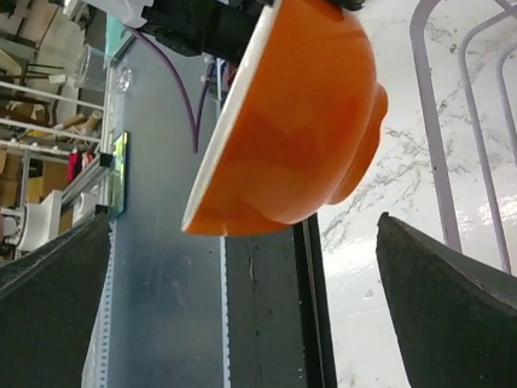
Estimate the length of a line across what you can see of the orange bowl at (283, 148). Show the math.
Physical span ≈ 8.4 cm
Opposite edges: (249, 234), (339, 8)
Span in pixels = √((339 − 249)² + (234 − 8)²) = 243 px
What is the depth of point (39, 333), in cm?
10.0
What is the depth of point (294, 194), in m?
0.16
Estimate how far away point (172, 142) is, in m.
0.72
